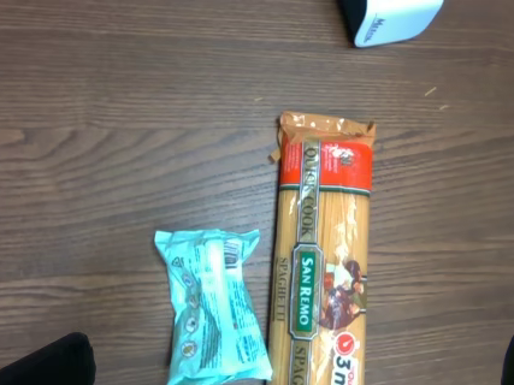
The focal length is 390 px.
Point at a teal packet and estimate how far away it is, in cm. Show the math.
Pixel: (211, 309)
Edges: (206, 229), (219, 384)
Span in pixels = √((219 - 206)² + (384 - 229)²) = 156 px
True span ≈ 12.4 cm
Distance = focal length × true span / span in pixels = 390 × 12.4 / 156 = 31.0 cm
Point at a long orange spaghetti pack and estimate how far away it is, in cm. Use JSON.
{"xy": [319, 277], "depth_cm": 33.1}
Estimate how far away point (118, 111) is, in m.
0.340
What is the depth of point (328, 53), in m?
0.401
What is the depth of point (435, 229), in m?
0.406
